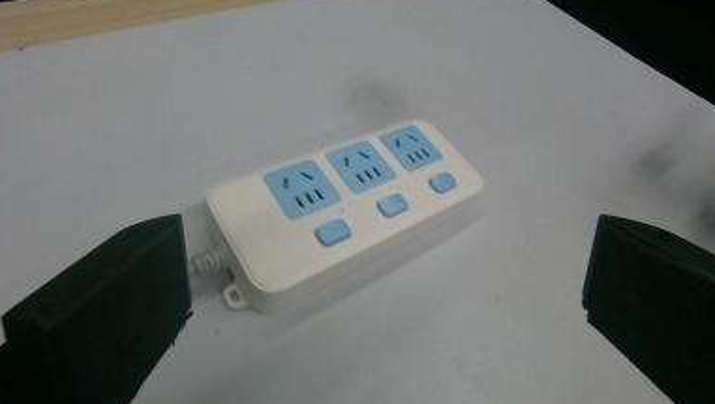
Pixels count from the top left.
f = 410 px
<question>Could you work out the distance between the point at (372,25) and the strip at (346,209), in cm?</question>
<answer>26 cm</answer>
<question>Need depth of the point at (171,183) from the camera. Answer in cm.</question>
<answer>24 cm</answer>
